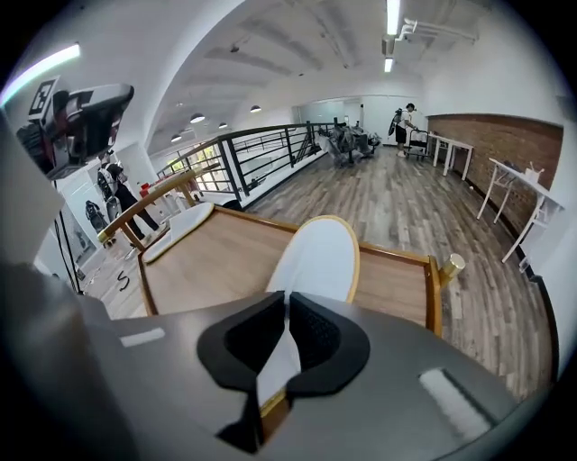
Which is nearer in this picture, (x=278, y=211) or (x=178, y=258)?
(x=178, y=258)

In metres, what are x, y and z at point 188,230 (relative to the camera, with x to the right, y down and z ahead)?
(-0.283, 0.016, 0.331)

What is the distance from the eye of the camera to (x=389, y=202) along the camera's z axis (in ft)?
4.607

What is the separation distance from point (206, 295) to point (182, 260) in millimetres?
132

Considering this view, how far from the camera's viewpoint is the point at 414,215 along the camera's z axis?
1137mm

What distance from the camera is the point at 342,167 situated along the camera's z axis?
2.690 metres

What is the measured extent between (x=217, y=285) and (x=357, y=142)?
3.780 meters

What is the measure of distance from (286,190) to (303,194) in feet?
1.200

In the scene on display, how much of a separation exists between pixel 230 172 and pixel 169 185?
1.432 metres

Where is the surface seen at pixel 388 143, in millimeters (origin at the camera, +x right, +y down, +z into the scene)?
(3896, -3229, 4186)

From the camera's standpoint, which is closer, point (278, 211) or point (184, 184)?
point (184, 184)

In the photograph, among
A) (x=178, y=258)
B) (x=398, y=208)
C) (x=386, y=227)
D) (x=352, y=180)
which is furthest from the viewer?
(x=352, y=180)

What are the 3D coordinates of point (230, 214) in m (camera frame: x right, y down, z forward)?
(-0.163, -0.029, 0.358)

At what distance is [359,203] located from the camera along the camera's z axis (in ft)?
4.861

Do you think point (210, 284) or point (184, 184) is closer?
point (210, 284)

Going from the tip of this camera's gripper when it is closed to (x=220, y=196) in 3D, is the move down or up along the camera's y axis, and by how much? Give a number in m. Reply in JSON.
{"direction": "up", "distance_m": 0.533}

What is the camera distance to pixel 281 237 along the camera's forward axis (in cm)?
25.7

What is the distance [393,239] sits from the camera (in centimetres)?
98.2

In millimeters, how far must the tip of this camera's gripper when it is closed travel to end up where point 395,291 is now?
151

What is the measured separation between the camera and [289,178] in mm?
2575

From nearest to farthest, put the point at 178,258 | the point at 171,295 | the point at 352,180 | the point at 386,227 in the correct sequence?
the point at 171,295, the point at 178,258, the point at 386,227, the point at 352,180

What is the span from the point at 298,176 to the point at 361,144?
1.842 metres

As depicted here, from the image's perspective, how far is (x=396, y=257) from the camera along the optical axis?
16.8 cm

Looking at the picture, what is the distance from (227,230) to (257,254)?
0.125m

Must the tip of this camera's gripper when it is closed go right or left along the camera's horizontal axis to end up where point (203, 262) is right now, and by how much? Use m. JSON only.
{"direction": "left", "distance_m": 0.166}

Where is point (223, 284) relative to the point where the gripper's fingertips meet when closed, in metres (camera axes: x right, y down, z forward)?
(-0.100, 0.044, 0.090)

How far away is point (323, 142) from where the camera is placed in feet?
7.952
